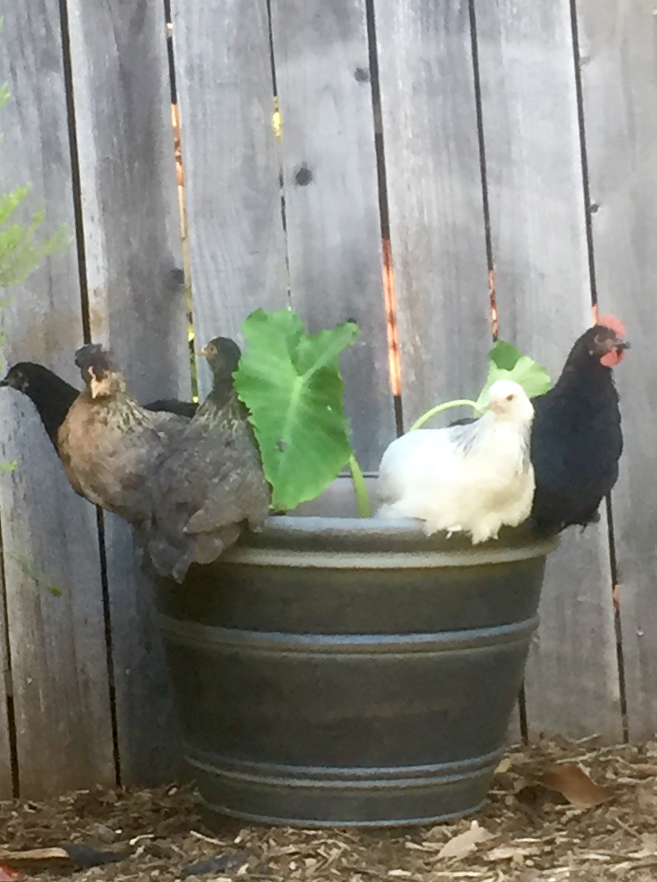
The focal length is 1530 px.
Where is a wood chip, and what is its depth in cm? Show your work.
Position in the image: (465, 842)
Endpoints: (439, 856), (486, 830)
Span in pixels = sqrt((486 - 439)^2 + (856 - 830)^2) = 54 px
Real span ≈ 6.9 cm
Distance = focal length * real span / span in pixels = 1530 * 6.9 / 54 = 195.5 cm
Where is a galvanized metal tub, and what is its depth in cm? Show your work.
Position in the image: (351, 669)
Endpoints: (182, 711), (535, 623)
Span in pixels = sqrt((535 - 182)^2 + (711 - 623)^2) = 364 px
Real span ≈ 45.9 cm
Distance = focal length * real span / span in pixels = 1530 * 45.9 / 364 = 192.9 cm
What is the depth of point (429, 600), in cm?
190.4
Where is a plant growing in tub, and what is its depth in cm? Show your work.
Position in the image: (315, 402)
Endpoints: (249, 410), (548, 378)
Span in pixels = sqrt((548 - 249)^2 + (410 - 378)^2) = 301 px
Real span ≈ 38.2 cm
Distance = focal length * real span / span in pixels = 1530 * 38.2 / 301 = 194.2 cm
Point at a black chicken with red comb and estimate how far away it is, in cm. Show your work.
Position in the image: (579, 432)
Endpoints: (554, 531), (604, 316)
Span in pixels = sqrt((604 - 554)^2 + (531 - 316)^2) = 221 px
Real span ≈ 29.4 cm
Distance = focal length * real span / span in pixels = 1530 * 29.4 / 221 = 203.5 cm
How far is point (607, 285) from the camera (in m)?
2.377
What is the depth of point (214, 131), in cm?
232.4
